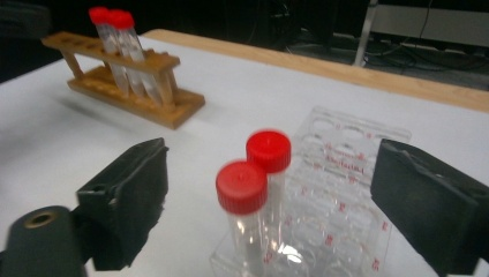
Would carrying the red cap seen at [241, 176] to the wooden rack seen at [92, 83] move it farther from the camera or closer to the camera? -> farther
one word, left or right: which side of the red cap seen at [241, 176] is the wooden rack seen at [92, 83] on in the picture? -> left
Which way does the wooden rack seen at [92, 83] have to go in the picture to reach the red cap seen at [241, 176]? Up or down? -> down
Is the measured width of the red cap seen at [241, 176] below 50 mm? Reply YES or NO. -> YES
